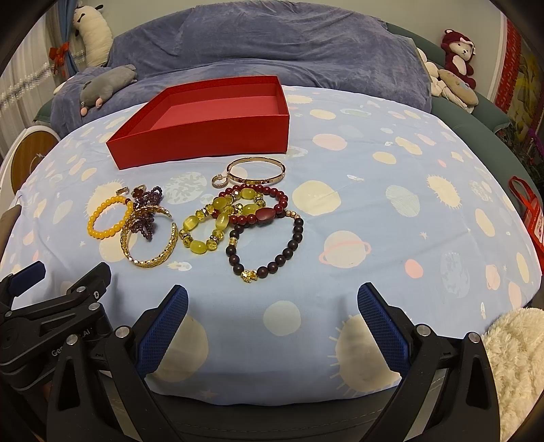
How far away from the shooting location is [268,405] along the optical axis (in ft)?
0.31

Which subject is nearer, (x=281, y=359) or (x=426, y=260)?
(x=281, y=359)

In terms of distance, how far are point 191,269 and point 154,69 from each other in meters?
1.57

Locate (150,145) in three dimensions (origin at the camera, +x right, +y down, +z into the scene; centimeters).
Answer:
(-15.0, -10.2, 21.1)

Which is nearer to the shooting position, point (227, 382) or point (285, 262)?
point (227, 382)

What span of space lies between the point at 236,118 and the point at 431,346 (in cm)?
24.0

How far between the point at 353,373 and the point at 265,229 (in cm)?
13.0

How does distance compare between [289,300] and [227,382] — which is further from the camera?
[289,300]

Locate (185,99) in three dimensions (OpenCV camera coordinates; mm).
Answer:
(-189, -280, 366)

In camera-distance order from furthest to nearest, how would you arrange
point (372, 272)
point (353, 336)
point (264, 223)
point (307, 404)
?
point (264, 223)
point (372, 272)
point (353, 336)
point (307, 404)

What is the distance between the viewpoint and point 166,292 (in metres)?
0.14

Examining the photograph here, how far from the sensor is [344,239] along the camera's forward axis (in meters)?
0.17

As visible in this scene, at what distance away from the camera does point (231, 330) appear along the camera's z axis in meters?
0.12

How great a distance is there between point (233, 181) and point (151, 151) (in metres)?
0.12

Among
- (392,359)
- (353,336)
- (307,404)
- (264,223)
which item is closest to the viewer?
(392,359)

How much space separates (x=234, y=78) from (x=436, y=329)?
49.5 cm

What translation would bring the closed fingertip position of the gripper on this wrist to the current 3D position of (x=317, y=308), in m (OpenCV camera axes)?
(0.029, 0.018, 0.005)

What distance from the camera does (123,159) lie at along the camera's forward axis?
0.724 feet

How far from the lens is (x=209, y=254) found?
16.0cm

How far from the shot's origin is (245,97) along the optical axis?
0.38 meters

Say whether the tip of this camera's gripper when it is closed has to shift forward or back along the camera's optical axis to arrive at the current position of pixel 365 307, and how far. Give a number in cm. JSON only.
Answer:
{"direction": "back", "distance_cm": 2.7}

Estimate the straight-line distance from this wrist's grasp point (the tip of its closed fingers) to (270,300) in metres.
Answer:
0.02

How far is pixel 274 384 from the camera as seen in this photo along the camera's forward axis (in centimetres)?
10.4

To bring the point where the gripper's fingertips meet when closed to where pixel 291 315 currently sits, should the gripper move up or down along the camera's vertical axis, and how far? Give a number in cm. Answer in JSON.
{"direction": "down", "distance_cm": 2.1}

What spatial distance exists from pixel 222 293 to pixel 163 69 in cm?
155.6

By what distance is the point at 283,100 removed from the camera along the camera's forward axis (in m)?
0.25

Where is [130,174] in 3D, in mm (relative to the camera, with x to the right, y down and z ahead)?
(-189, -72, 226)
